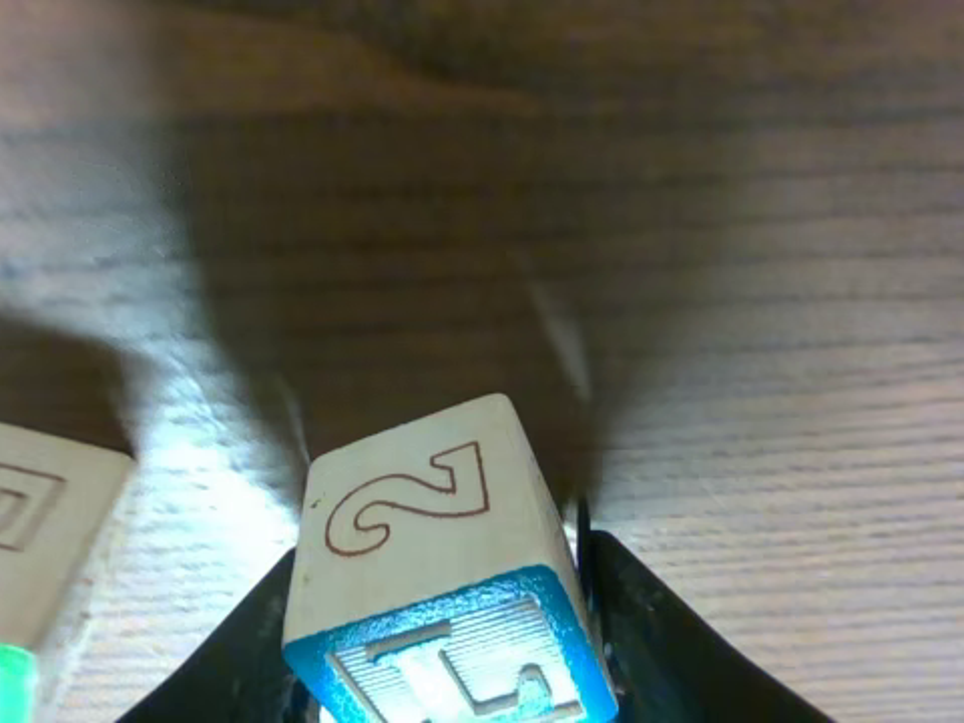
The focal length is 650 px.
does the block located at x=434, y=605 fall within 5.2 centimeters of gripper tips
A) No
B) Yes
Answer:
B
